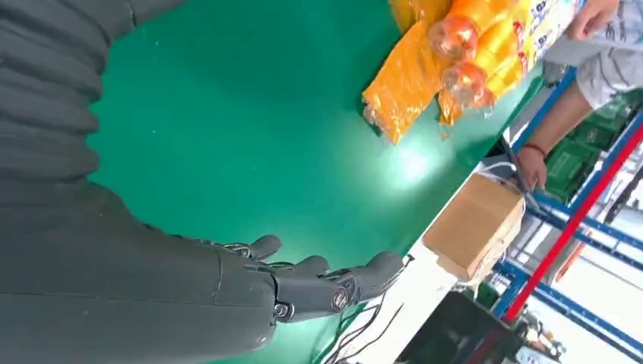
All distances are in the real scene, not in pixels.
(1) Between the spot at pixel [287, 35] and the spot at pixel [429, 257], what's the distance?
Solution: approx. 623 millimetres
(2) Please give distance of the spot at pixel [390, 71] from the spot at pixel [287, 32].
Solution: approx. 149 millimetres
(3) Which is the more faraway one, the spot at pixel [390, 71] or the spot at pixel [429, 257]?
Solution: the spot at pixel [429, 257]
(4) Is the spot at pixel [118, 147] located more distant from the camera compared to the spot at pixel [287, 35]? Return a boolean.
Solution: false
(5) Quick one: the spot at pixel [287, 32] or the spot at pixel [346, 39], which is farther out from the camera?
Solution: the spot at pixel [346, 39]
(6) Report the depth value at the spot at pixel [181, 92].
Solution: approx. 269 millimetres
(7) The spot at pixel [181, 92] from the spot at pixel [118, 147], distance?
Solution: approx. 66 millimetres
